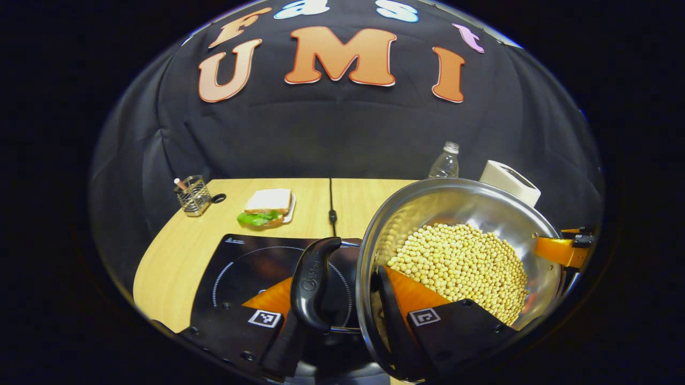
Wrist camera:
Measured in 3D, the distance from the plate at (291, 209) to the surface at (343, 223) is 13.3 centimetres.
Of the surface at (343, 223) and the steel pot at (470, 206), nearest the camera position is the steel pot at (470, 206).
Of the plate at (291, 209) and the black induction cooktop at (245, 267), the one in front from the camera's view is the black induction cooktop.
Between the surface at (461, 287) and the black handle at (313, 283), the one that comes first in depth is the black handle at (313, 283).
